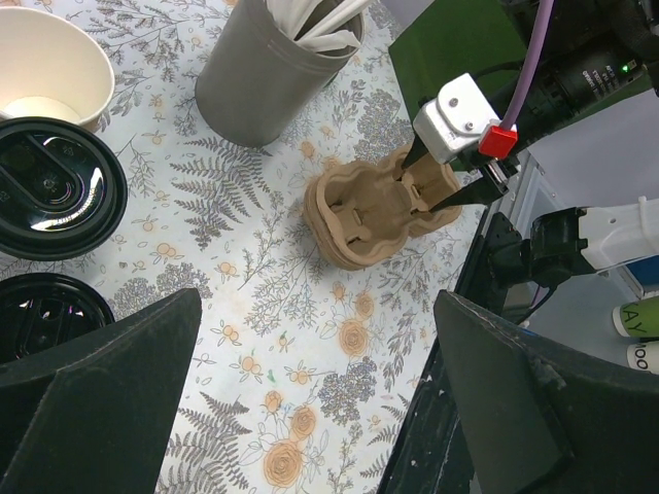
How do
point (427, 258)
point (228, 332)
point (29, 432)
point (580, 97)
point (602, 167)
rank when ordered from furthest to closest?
point (602, 167) > point (427, 258) > point (228, 332) > point (580, 97) > point (29, 432)

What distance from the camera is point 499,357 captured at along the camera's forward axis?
97 mm

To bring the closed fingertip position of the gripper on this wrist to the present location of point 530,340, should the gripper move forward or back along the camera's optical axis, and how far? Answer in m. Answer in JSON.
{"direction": "back", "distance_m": 0.053}

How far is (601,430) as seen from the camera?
0.204 feet

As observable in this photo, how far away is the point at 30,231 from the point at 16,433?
0.680 feet

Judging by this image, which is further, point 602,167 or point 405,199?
point 602,167

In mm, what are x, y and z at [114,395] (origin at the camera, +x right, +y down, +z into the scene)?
(-46, 32, 89)

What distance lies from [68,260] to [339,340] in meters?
0.27

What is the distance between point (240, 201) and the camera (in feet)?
1.38

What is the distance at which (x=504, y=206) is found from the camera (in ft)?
2.27

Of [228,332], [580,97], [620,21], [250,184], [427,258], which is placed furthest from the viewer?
[427,258]

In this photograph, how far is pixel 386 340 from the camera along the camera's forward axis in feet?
1.57

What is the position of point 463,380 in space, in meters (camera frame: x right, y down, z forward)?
(0.043, 0.039, 0.121)

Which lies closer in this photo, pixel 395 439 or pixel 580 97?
pixel 580 97

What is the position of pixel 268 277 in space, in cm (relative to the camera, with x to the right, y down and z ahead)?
(-5.5, 2.7, 41.6)

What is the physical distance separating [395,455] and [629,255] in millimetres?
353

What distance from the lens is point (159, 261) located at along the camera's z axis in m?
0.36

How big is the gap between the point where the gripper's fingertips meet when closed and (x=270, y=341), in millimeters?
265

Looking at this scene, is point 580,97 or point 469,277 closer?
point 580,97

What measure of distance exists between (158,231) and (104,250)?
48 mm

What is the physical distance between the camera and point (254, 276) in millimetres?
408

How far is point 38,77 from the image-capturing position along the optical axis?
30.7 cm

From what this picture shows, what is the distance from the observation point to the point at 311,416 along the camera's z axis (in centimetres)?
40.3

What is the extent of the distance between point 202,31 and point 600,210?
20.30 inches

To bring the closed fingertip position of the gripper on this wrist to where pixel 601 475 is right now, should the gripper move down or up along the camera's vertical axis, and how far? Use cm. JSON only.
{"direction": "down", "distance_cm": 1.9}

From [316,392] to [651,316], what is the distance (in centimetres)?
71.5

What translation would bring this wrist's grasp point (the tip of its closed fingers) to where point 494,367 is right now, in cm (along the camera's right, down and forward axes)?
(4.5, 1.1, -4.9)
